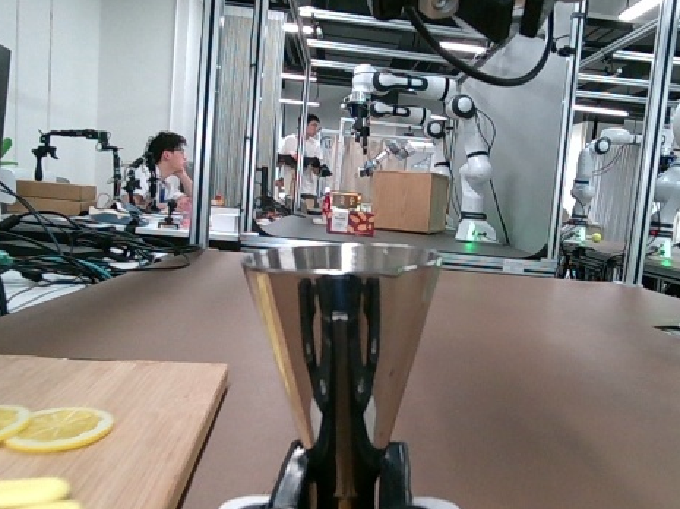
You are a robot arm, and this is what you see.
please estimate depth for the spot at (88, 294)
Measure in mm. Roughly is fine. ~835 millimeters.
For the log: distance between the spot at (88, 294) and the cardboard box located at (411, 199)? Measure in mm. Roughly is fine. ~2378 millimeters.
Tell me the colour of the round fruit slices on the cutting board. The fruit slices are yellow.
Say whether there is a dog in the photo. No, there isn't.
What's the depth to the spot at (492, 398)? Measure in mm. Roughly is fine. ~514 millimeters.
Distance from camera: which is greater, the cardboard box located at (411, 199) or the spot at (73, 249)? The cardboard box located at (411, 199).
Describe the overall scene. This looks like a robotics lab, with a shiny metal cup in front of the camera on a brown work surface and a wooden board to the left. White robot arms and metal frames stand in the background. Two people are also visible, one of them seated at the left.
